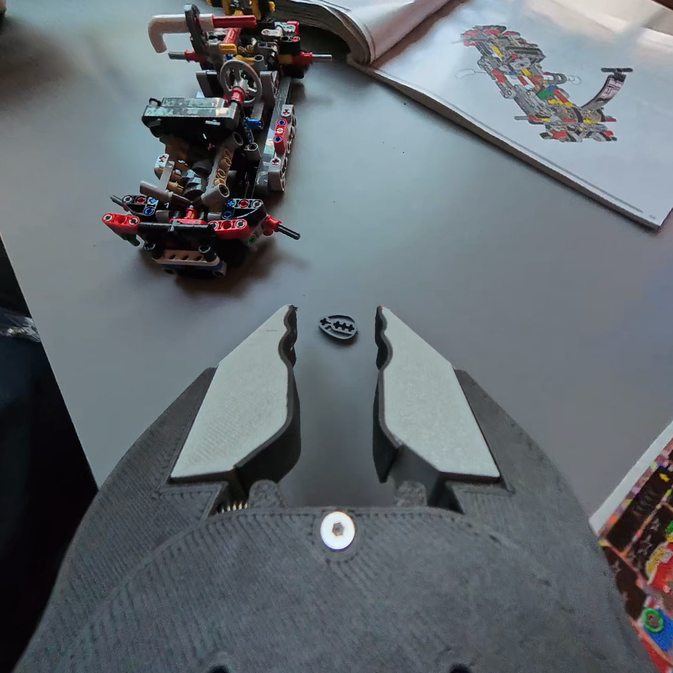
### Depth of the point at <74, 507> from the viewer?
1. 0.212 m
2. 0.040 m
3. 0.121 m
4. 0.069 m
1.

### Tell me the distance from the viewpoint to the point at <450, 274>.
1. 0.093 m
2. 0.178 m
2.

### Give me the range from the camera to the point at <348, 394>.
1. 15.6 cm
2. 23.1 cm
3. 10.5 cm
1.

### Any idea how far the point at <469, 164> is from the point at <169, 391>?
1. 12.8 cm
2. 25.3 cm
2.

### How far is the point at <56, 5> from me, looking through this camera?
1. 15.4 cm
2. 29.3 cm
2.

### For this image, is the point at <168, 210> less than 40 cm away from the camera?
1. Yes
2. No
1.

